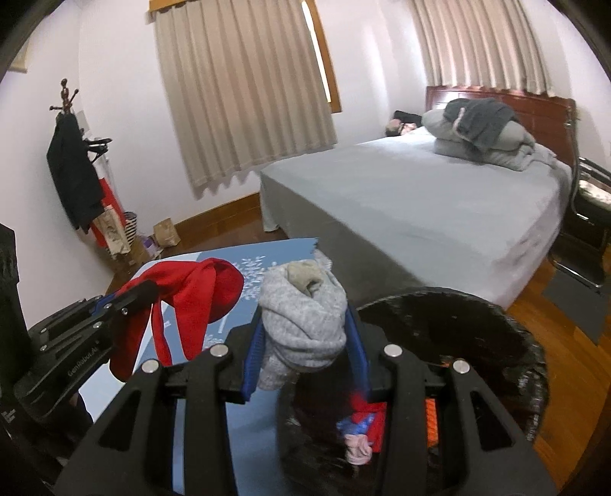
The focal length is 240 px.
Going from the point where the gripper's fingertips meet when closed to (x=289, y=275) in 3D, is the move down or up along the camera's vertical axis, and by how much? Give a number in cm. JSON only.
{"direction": "up", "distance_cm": 2.5}

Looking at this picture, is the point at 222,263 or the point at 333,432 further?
the point at 333,432

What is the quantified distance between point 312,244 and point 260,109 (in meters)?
1.909

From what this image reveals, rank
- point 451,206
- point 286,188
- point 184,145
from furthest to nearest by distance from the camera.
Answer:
point 184,145 → point 286,188 → point 451,206

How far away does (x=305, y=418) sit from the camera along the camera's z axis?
0.218 metres

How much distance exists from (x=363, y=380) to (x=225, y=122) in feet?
7.391

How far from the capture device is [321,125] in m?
2.136

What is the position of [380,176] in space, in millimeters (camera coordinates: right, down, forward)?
(344, -341, 1013)

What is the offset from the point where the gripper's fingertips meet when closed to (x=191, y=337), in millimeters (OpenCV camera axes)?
(-98, 37, 39)

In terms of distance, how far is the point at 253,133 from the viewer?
1.953 meters

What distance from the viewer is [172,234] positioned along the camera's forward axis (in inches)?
77.95

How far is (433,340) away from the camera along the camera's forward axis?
0.318 m

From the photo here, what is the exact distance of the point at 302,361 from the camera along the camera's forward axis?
92 millimetres

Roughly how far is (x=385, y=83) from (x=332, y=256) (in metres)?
2.645

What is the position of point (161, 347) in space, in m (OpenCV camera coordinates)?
(-0.121, 0.082, 0.156)

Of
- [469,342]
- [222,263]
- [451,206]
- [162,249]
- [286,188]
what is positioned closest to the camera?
[222,263]

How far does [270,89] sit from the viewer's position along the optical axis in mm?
1803

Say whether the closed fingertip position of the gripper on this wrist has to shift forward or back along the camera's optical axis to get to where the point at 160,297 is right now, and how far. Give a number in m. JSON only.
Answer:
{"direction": "forward", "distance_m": 0.033}

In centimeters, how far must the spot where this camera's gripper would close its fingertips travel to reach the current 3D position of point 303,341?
3.9

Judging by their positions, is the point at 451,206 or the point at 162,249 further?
the point at 162,249

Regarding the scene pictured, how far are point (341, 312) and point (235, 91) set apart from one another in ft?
7.497

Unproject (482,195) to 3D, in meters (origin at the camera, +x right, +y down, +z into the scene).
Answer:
(0.647, -0.200, 0.664)

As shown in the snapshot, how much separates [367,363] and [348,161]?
4.652 ft

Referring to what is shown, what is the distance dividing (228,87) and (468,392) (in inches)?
92.02

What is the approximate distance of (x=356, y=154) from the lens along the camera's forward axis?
59.63 inches

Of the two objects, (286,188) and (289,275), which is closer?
(289,275)

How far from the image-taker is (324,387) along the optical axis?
11.28 inches
